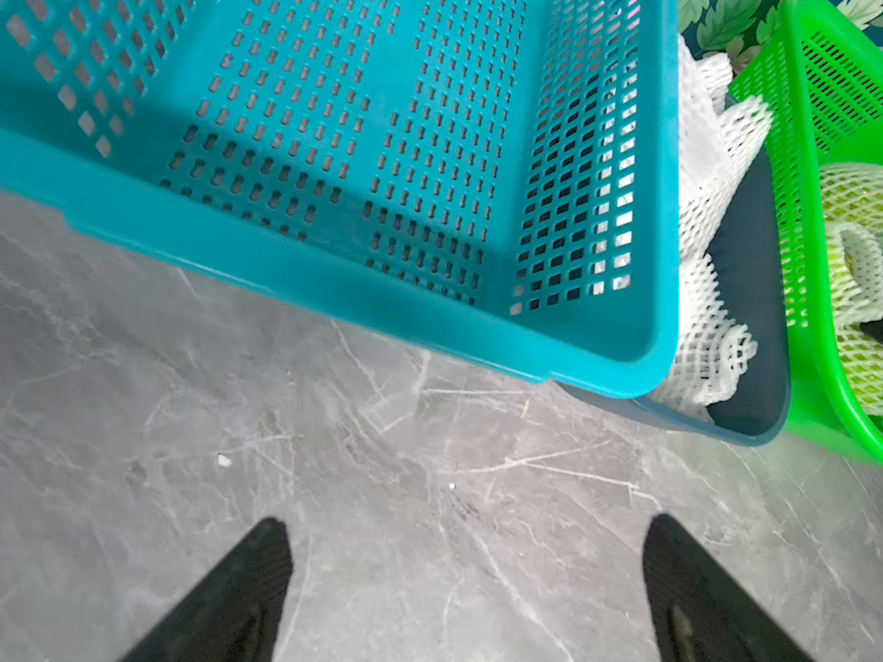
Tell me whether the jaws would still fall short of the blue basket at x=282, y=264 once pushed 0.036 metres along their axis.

yes

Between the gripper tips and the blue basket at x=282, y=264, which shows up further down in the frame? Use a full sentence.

In the frame, the gripper tips appear further down.

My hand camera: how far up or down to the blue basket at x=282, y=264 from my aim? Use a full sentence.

In the tool frame, the up-or-down offset from the tool line to the blue basket at x=282, y=264 is 0.036 metres up.

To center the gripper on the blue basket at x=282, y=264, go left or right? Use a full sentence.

The lateral correction needed for the blue basket at x=282, y=264 is to the left.

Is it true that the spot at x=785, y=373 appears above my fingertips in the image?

Yes.

